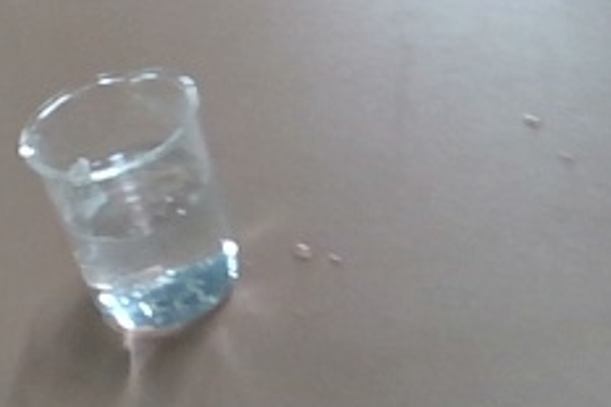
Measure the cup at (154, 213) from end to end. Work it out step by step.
Actual span ≈ 7.4 cm
Endpoints: (89, 82), (205, 314)
Span in pixels = sqrt((205 - 89)^2 + (314 - 82)^2) = 259 px
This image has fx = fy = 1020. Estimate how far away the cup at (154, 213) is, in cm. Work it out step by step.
Distance = focal length * actual span / span in pixels = 1020 * 7.4 / 259 = 29.1 cm
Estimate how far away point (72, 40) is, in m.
0.437
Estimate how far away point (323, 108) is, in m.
0.354
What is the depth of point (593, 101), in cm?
32.2
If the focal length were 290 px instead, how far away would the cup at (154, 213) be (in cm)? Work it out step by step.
Distance = focal length * actual span / span in pixels = 290 * 7.4 / 259 = 8.3 cm
